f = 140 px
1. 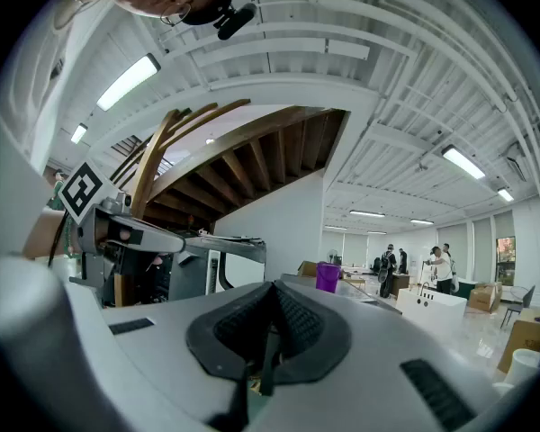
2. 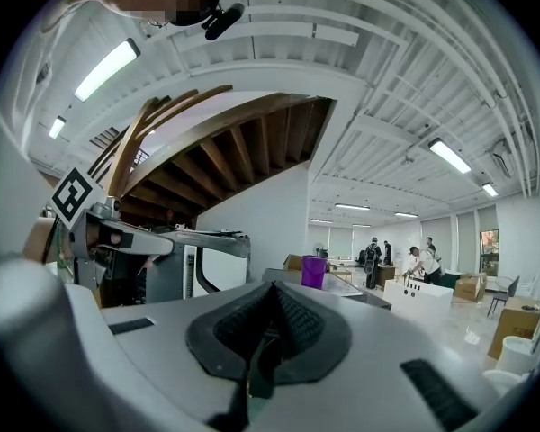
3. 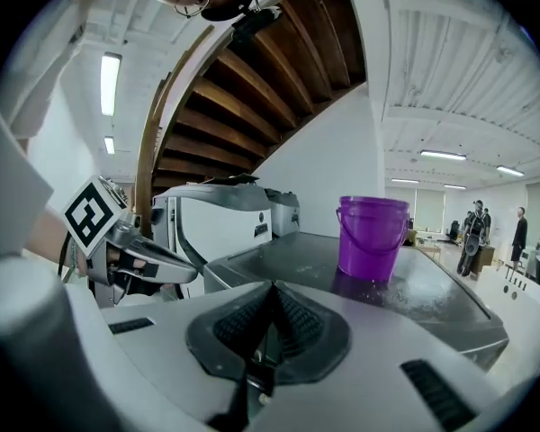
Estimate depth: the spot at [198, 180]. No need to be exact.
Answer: Roughly 1.7 m from the viewpoint.
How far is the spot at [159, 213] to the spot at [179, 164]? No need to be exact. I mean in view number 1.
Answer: Straight line: 0.8 m.
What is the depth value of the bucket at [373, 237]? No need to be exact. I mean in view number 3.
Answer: Around 0.2 m.
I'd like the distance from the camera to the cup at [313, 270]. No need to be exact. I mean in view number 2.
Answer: Around 0.8 m.
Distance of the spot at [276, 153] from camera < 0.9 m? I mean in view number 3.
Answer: nope
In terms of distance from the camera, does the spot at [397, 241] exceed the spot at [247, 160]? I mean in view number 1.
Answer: yep
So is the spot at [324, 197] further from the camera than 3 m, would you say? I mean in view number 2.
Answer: yep
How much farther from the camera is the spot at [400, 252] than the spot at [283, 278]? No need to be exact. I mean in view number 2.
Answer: The spot at [400, 252] sits 2.9 m further back.
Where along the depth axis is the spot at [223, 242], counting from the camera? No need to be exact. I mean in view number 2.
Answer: The camera is 0.8 m from the spot at [223, 242].
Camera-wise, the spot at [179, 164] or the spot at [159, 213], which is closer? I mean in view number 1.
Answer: The spot at [179, 164] sits closer.
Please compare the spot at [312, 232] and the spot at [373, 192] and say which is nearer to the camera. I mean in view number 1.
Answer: That would be the spot at [312, 232].
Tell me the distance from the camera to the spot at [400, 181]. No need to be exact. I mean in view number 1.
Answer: I'd say 2.1 m.
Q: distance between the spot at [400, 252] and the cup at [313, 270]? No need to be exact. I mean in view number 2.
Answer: Close to 5.7 m.
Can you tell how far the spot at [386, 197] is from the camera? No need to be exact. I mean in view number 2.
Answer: 3.3 m from the camera.
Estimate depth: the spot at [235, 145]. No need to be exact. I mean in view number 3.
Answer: I'd estimate 1.4 m.
